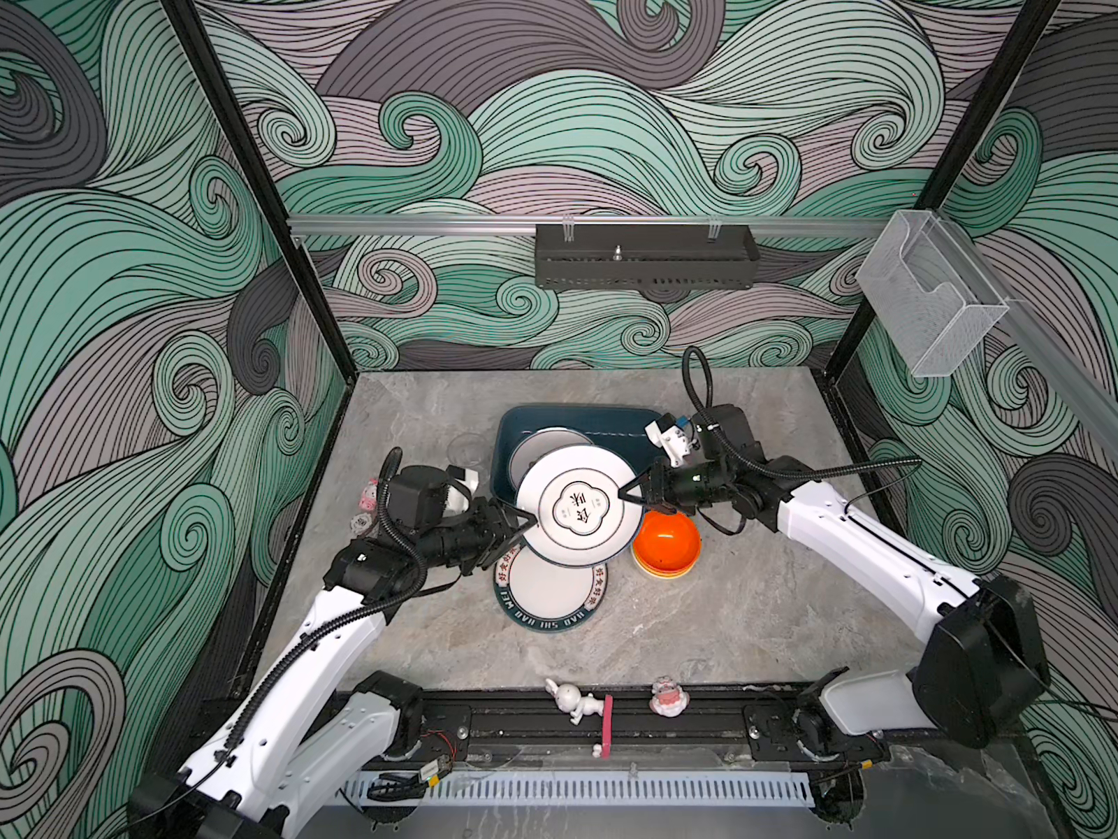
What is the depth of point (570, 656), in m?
0.83
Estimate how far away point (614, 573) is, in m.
0.92
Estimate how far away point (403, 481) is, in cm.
57.5
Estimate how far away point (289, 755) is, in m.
0.44
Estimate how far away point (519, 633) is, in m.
0.84
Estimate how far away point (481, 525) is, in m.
0.66
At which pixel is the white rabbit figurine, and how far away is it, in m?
(569, 698), 0.752 m
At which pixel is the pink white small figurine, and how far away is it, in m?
(669, 698), 0.747 m
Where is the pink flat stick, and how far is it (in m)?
(608, 700), 0.742 m
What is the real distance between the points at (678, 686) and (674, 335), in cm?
75.5
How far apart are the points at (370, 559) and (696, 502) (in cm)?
42.2
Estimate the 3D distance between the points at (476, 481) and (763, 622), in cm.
54.4
